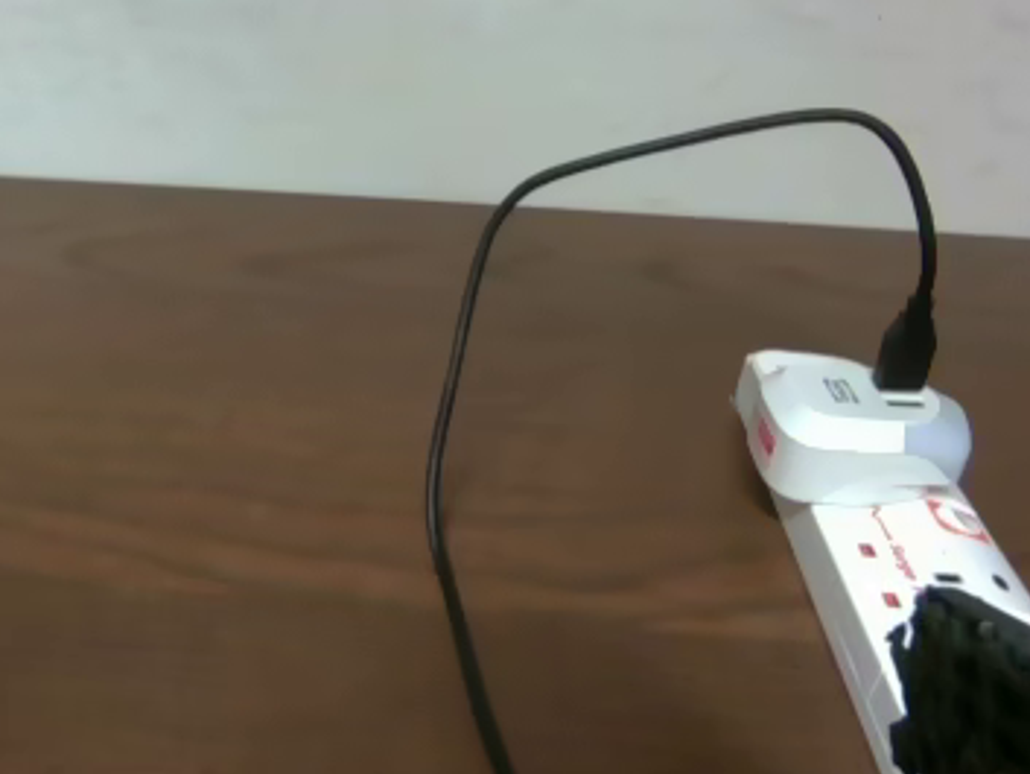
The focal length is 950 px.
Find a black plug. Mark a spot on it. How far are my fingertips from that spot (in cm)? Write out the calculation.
Where the fingertips would meet: pixel (403, 697), depth: about 9.5 cm
Black plug: pixel (903, 363), depth: about 34.7 cm
Forward = object depth - fingertip depth = 34.7 - 9.5 = 25.2 cm
Right of the fingertips: about 18.3 cm
Down from the fingertips: about -3.0 cm
Straight-line distance = sqrt(forward^2 + right^2 + down^2) = sqrt(25.2^2 + 18.3^2 + (-3.0)^2) = 31.3 cm
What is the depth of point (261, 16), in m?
0.56
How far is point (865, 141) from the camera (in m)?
0.58
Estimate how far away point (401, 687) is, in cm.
29.3
